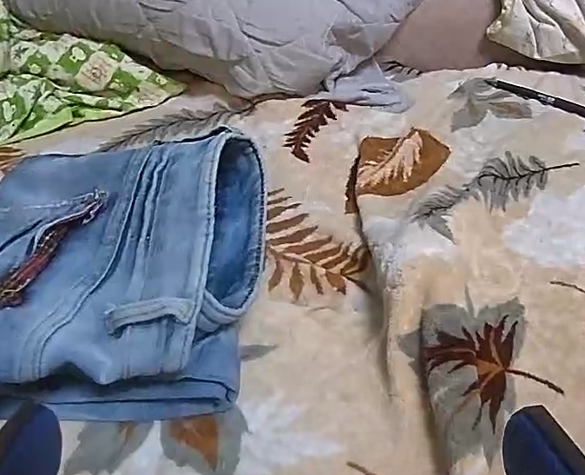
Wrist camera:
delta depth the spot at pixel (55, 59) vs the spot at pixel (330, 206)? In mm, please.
151 mm
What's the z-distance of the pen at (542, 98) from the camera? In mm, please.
621 mm
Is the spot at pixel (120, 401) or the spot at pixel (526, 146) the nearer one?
the spot at pixel (120, 401)
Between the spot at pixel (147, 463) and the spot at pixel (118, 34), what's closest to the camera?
the spot at pixel (147, 463)
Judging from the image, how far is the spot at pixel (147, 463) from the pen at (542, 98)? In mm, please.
616 mm
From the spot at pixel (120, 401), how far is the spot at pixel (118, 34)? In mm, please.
479 mm
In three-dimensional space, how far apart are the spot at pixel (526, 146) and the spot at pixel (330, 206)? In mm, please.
240 mm
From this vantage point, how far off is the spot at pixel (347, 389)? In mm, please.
309 mm
